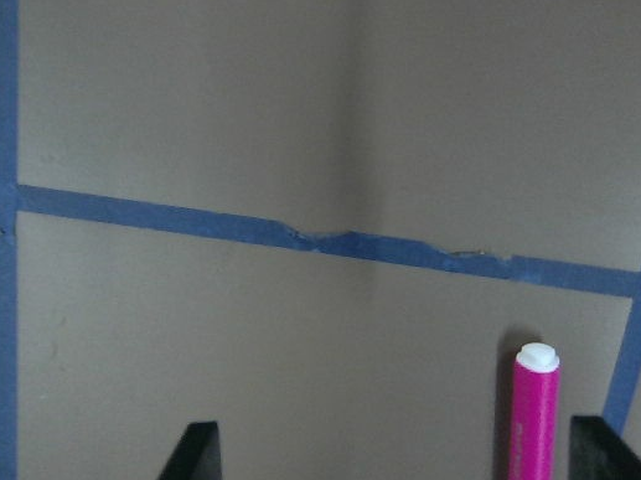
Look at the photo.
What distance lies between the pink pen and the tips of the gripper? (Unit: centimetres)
roughly 7cm
